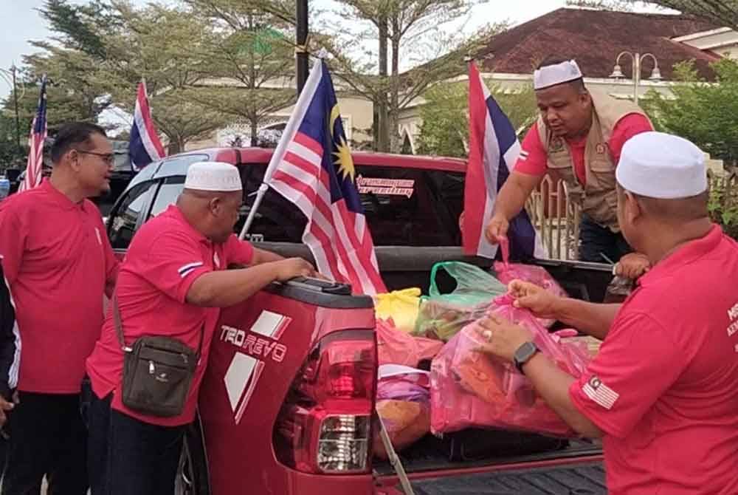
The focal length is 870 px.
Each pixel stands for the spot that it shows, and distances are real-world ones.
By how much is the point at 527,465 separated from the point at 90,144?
2.38 metres

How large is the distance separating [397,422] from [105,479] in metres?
1.14

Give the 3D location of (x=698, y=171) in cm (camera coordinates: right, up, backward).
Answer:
(77, 18, -203)

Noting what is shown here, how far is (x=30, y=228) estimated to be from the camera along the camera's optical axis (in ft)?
12.2

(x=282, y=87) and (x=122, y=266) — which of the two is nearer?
(x=122, y=266)

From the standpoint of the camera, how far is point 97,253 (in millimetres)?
3953

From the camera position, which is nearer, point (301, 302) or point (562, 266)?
point (301, 302)

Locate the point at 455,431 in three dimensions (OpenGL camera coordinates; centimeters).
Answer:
(29, -61, -291)

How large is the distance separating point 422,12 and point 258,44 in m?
4.18

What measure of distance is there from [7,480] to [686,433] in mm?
3013

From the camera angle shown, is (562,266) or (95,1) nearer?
(562,266)

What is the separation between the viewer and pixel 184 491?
3.31 metres

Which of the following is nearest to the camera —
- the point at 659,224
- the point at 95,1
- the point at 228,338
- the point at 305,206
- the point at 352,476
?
the point at 659,224

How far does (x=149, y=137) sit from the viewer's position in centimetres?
859

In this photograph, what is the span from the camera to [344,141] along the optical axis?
177 inches

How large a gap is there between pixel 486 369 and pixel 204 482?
3.55ft

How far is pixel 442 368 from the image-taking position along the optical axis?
2844mm

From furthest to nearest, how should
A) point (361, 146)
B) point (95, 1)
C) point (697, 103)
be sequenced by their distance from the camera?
1. point (95, 1)
2. point (361, 146)
3. point (697, 103)

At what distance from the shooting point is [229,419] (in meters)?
2.86

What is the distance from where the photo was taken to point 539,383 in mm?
2186

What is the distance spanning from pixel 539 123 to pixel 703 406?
2354 millimetres

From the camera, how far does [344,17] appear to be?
1464 cm

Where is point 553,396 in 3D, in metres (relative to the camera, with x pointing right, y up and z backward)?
(0.45, -0.36, -2.13)
